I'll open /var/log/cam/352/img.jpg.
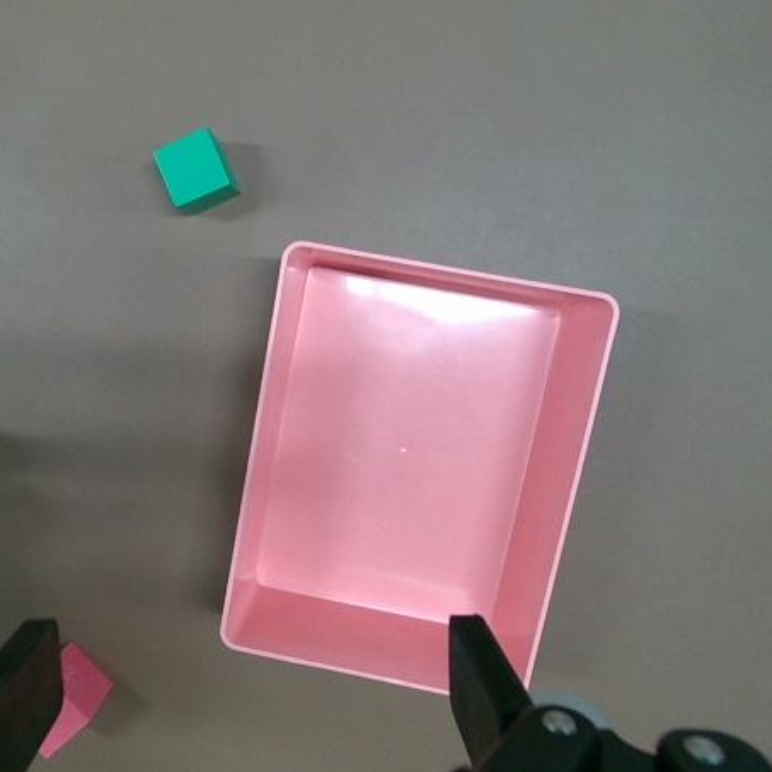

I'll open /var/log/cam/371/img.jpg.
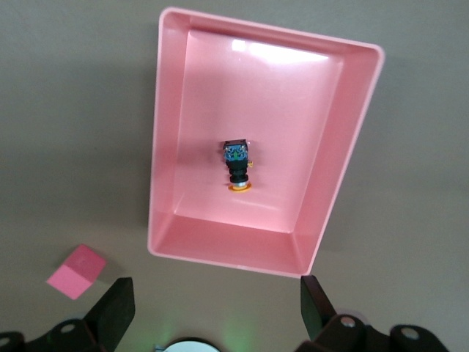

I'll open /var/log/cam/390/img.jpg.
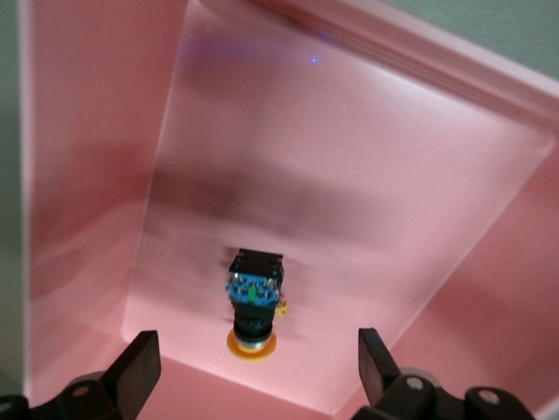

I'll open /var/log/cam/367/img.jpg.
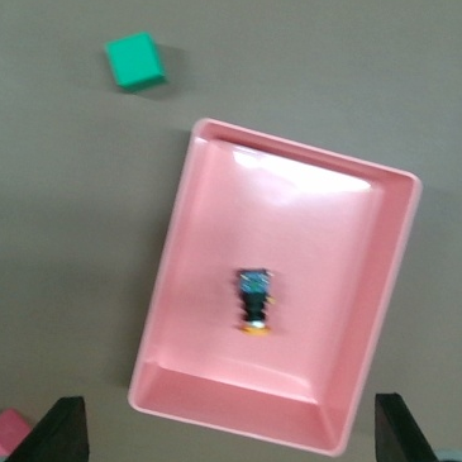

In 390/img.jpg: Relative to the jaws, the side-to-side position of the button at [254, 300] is 0.7 centimeters to the left.
